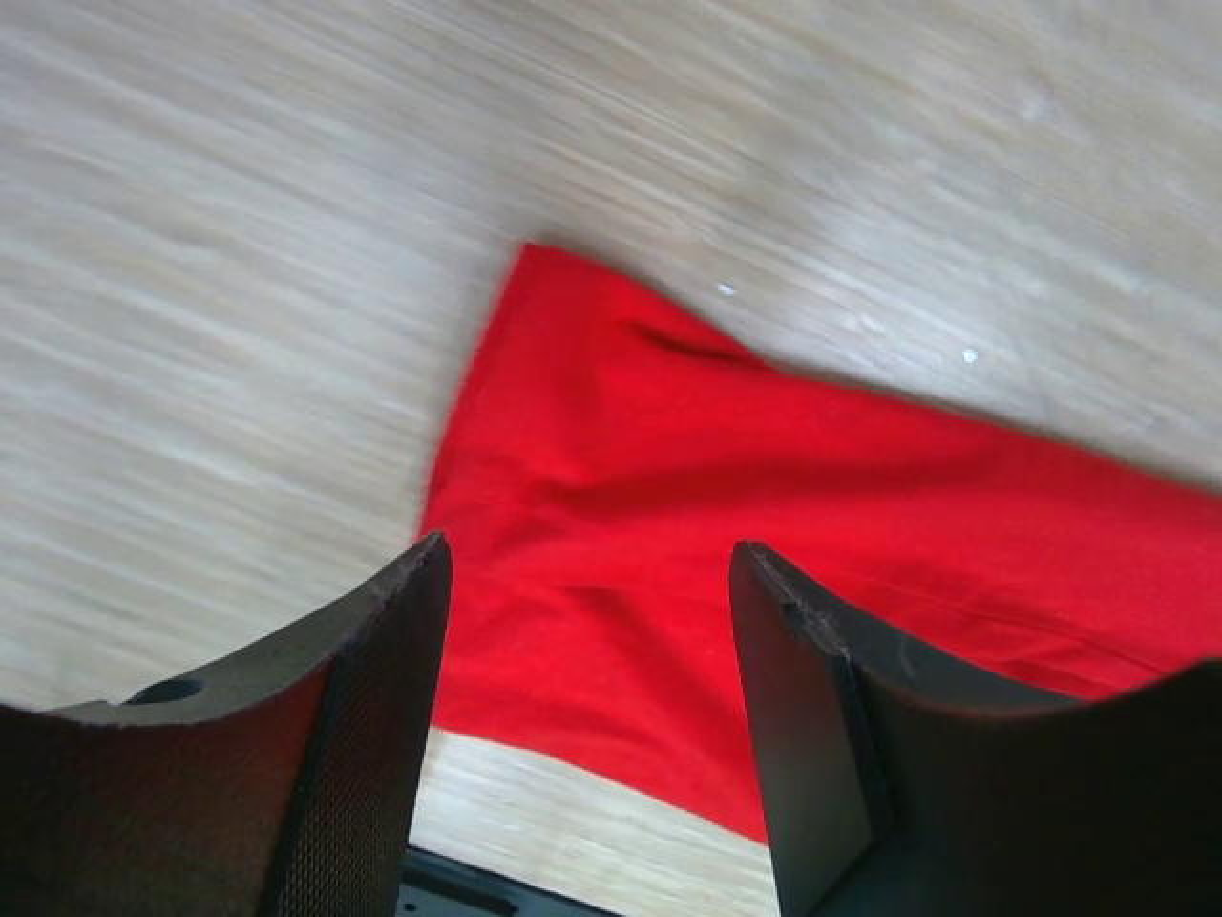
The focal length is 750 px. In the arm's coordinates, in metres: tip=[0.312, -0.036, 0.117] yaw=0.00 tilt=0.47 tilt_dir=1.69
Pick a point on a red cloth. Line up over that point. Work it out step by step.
Red cloth: pixel (621, 444)
Going straight down, the gripper lands at: (617, 384)
Offset right in the picture ~ 0.001 m
Offset up in the picture ~ -0.021 m
Picture right, in the arm's axes = (cos(yaw), sin(yaw)) = (cos(0.00), sin(0.00)) = (1.000, 0.000)
Picture up, in the arm's axes = (-sin(yaw), cos(yaw)) = (0.000, 1.000)
Move = offset right * picture right + offset up * picture up = 0.001 * (1.000, 0.000) + (-0.021) * (0.000, 1.000) = (0.001, -0.021) m
Goal = tip + move = (0.312, -0.036) + (0.001, -0.021) = (0.313, -0.057) m
Distance to move = sqrt(0.001**2 + (-0.021)**2) = 0.021 m
Lined up before the move (within 0.02 m)? 0.021 >= 0.02, so no
